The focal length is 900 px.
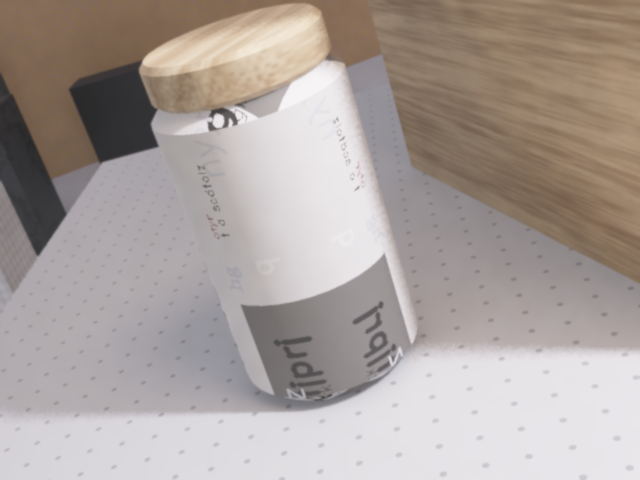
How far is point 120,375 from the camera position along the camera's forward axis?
37.1 centimetres

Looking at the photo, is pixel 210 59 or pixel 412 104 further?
pixel 412 104

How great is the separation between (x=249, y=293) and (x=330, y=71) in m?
0.076

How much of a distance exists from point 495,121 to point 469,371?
118 millimetres

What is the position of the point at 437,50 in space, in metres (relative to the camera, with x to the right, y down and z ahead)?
(0.052, -0.084, 0.396)

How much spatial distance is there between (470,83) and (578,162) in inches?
2.83

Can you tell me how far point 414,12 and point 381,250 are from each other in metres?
0.147

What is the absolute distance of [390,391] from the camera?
1.010 feet

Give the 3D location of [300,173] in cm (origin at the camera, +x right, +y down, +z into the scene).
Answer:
(-0.6, -2.0, 27.4)

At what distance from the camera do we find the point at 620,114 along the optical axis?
0.957ft

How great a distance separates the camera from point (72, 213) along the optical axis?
576mm

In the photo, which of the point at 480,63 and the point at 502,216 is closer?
the point at 480,63

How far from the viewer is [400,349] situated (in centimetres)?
31.3

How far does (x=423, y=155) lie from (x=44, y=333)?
0.207 metres

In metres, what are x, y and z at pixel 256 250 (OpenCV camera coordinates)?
(-0.020, 0.003, 0.284)

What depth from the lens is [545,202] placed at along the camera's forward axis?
14.25 inches

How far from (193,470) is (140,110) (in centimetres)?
326.8

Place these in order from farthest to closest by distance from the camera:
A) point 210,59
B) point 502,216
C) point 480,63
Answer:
point 502,216 → point 480,63 → point 210,59

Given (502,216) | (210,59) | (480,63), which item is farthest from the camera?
(502,216)

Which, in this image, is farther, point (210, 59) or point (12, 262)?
point (12, 262)

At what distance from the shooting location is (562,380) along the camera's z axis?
287 mm

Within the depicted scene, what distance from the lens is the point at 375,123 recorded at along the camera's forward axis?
0.562 metres

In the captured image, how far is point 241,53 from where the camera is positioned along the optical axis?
0.260 meters
